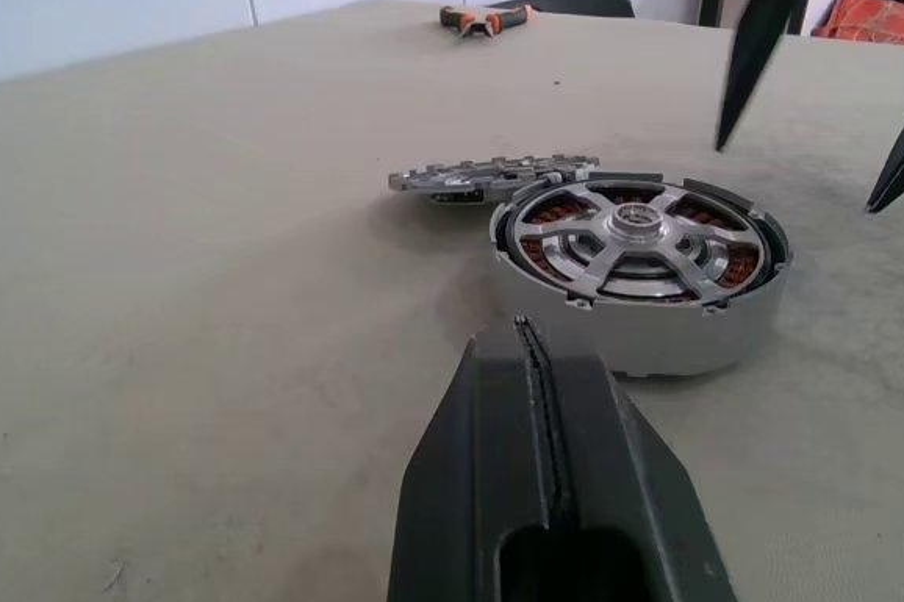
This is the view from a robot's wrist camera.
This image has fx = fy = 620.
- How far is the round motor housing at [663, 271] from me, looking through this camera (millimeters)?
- Around 191 mm.
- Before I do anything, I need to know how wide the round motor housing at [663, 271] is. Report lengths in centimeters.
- Just about 8.8 cm.
